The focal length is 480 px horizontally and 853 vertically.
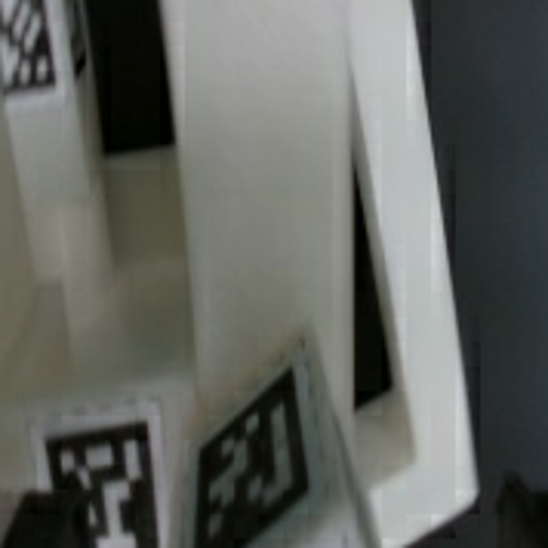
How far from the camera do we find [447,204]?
20.2cm

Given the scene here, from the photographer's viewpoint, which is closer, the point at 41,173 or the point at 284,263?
the point at 284,263

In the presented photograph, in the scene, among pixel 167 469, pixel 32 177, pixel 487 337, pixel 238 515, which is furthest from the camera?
pixel 487 337

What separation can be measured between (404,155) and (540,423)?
0.397 feet

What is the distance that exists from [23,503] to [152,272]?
112 mm

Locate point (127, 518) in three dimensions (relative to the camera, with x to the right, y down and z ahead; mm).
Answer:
(-31, 29, 102)

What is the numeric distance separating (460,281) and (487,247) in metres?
0.014

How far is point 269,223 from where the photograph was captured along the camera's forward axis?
0.091 metres

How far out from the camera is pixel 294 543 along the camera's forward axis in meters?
0.069

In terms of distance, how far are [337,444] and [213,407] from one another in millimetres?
31

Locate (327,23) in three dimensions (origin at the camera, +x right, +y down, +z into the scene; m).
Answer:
(0.009, -0.024, 0.084)

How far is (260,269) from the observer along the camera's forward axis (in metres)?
0.093

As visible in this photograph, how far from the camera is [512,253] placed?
0.688 feet

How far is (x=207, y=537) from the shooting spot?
0.080 meters

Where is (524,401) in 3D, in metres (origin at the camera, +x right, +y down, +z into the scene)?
(0.115, 0.033, 0.226)

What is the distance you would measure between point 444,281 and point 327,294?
0.093 metres

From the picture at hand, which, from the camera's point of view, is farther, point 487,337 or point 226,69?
point 487,337

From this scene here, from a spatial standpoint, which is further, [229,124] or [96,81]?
[96,81]

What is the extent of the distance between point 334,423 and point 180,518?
3.0 cm

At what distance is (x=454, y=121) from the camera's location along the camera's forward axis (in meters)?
0.195

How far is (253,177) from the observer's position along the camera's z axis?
89 mm

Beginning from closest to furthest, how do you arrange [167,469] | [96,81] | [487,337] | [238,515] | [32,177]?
[238,515]
[167,469]
[32,177]
[96,81]
[487,337]

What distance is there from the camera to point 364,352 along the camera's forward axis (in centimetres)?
21.3
